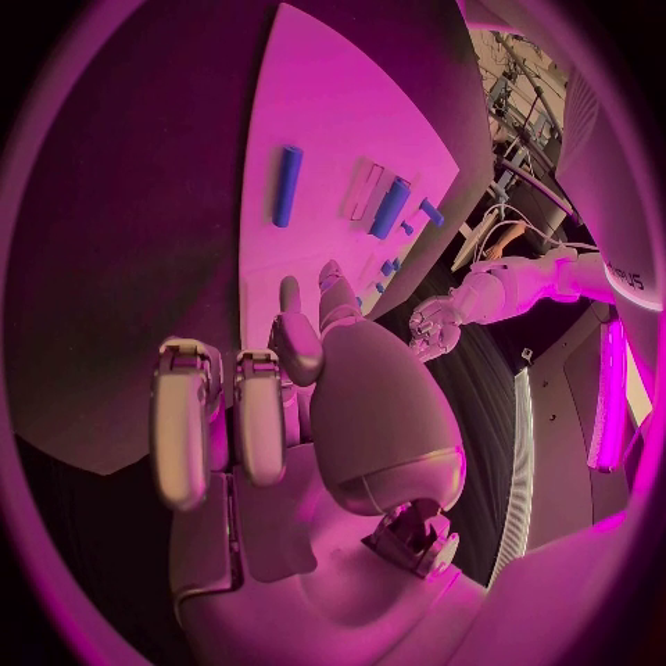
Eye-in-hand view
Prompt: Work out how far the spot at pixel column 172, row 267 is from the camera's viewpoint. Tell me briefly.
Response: Maybe 11.2 centimetres.

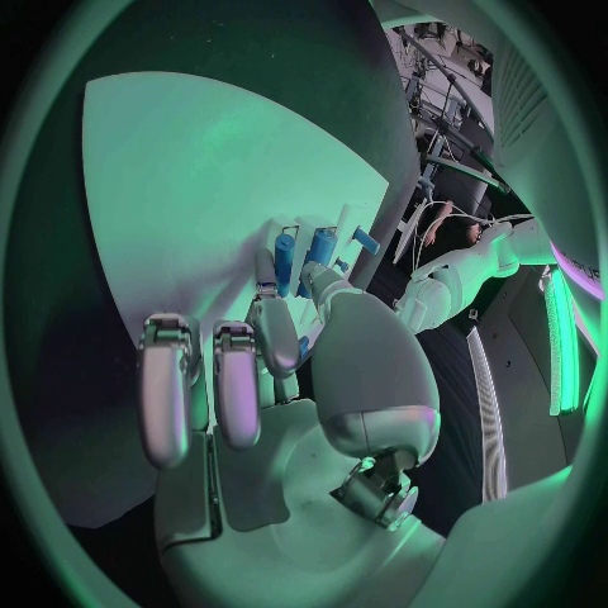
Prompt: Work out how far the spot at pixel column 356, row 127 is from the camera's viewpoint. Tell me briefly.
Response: Maybe 13.6 centimetres.

